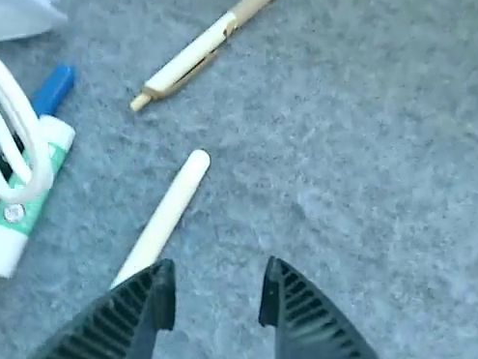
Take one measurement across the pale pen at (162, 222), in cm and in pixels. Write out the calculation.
True size ≈ 1.3 cm
Opposite edges: (151, 215), (174, 229)
Apparent size = √((174 − 151)² + (229 − 215)²) = 27 px
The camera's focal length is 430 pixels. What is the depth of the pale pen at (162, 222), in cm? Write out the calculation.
Distance = focal length × true size ÷ apparent size = 430 × 1.3 ÷ 27 = 20.7 cm
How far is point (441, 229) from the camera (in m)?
0.207
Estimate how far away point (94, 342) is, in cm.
9.3
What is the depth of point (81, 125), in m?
0.240
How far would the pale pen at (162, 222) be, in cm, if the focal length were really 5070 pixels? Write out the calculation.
Distance = focal length × true size ÷ apparent size = 5070 × 1.3 ÷ 27 = 244.1 cm
